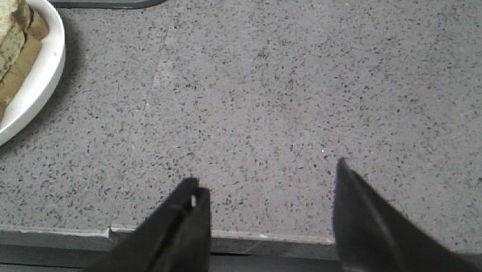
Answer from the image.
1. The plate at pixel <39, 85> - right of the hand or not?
no
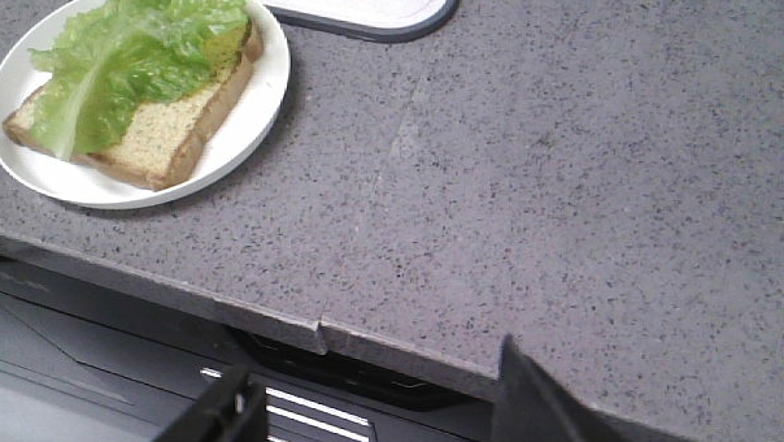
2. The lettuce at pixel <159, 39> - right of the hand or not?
no
